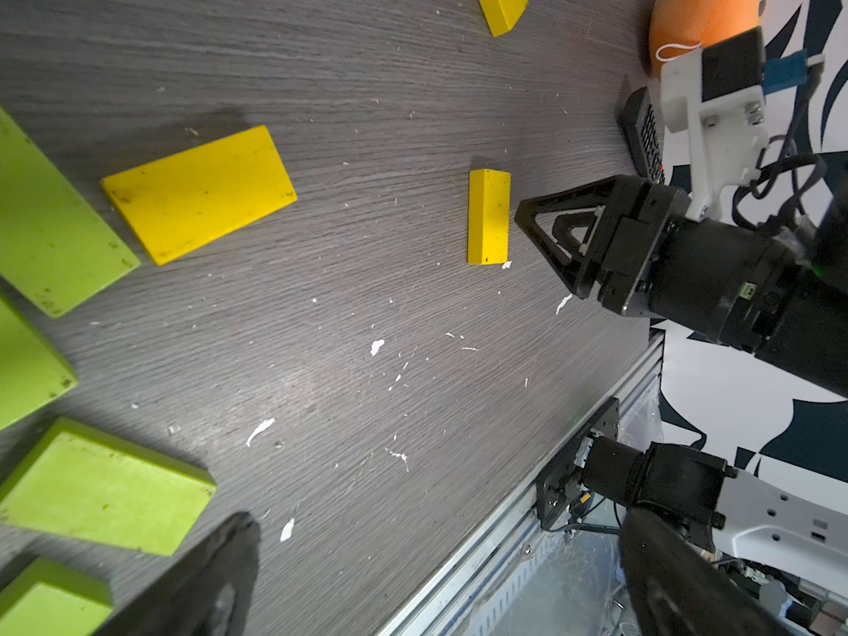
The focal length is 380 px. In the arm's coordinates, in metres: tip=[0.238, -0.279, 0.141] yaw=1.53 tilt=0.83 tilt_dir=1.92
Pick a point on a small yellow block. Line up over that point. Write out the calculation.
Small yellow block: pixel (500, 24)
Going straight down, the gripper lands at: (246, 399)
Error right in the image ≈ 0.171 m
Error up in the image ≈ 0.203 m
Image right, in the arm's axes = (cos(yaw), sin(yaw)) = (cos(1.53), sin(1.53)) = (0.041, 0.999)
Image up, in the arm's axes = (-sin(yaw), cos(yaw)) = (-0.999, 0.041)
Move = error right · image right + error up · image up = 0.171 · (0.041, 0.999) + 0.203 · (-0.999, 0.041) = (-0.196, 0.179) m
Goal = tip + move = (0.238, -0.279) + (-0.196, 0.179) = (0.042, -0.100) m
Length of the move = √((-0.196)² + 0.179²) = 0.265 m
Lined up before moving (within 0.02 m)? 0.265 ≥ 0.02, so no
